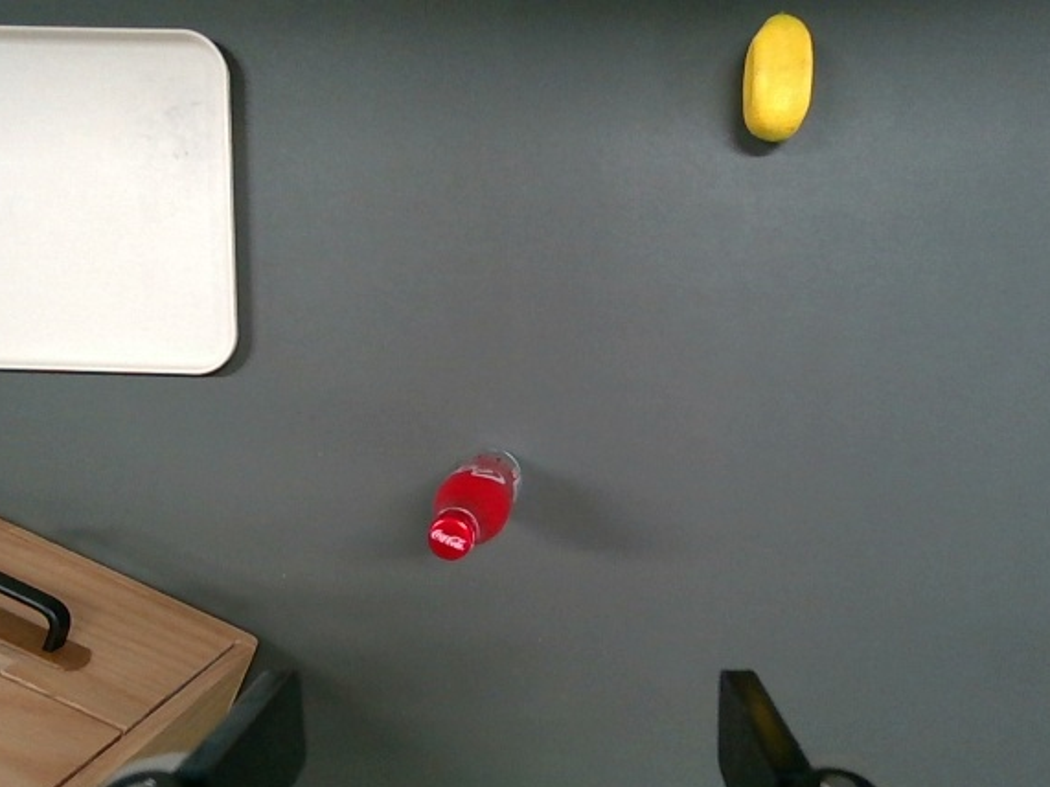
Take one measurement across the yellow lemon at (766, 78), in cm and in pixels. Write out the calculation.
Real size ≈ 5.1 cm
Opposite edges: (741, 78), (813, 78)
Size in the image = 813 − 741 = 72 px
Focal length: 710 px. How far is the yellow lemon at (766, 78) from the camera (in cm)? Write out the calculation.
Depth = focal length × real size ÷ size in the image = 710 × 5.1 ÷ 72 = 50.3 cm
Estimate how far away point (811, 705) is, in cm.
62.9
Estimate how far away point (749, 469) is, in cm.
60.1
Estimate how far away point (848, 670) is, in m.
0.624
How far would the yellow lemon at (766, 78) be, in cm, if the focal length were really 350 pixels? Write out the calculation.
Depth = focal length × real size ÷ size in the image = 350 × 5.1 ÷ 72 = 24.8 cm
